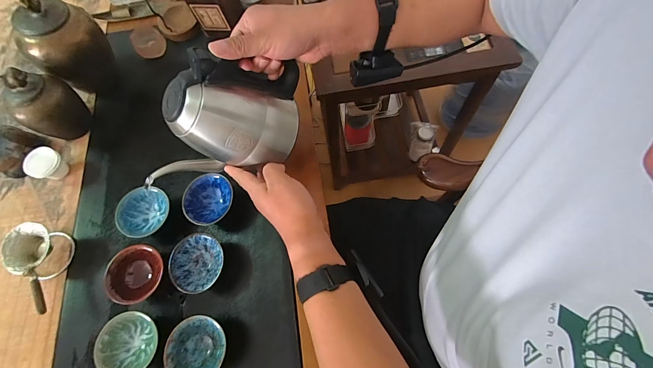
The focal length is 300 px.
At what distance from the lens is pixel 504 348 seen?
0.894 ft

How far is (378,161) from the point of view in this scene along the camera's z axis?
1.217m

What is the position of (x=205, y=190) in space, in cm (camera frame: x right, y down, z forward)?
(-20.5, 1.1, 51.2)

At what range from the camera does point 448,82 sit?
2.348 ft

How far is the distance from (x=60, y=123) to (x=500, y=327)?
0.724 metres

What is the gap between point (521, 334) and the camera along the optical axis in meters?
0.253

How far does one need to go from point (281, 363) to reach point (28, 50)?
65.8 cm

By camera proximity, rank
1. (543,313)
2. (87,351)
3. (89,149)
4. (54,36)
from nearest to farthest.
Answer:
(543,313) < (87,351) < (54,36) < (89,149)

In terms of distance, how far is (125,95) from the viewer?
0.632 m

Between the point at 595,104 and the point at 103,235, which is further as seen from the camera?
the point at 103,235

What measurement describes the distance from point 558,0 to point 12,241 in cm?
76.6

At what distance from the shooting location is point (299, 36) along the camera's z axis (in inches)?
13.58

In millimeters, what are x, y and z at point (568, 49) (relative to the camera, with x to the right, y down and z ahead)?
(220, -123, 274)

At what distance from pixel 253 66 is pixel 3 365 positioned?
565 mm

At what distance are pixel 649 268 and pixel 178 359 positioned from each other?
1.633 ft

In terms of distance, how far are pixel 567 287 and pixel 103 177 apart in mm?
685

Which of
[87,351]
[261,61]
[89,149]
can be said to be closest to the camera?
[261,61]

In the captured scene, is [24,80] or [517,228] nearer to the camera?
[517,228]

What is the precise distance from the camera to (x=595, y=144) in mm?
234

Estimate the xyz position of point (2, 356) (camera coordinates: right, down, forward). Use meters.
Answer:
(-0.478, 0.255, 0.445)

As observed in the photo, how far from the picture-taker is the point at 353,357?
282 mm

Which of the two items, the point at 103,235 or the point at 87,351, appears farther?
the point at 103,235

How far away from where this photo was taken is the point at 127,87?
0.634 m
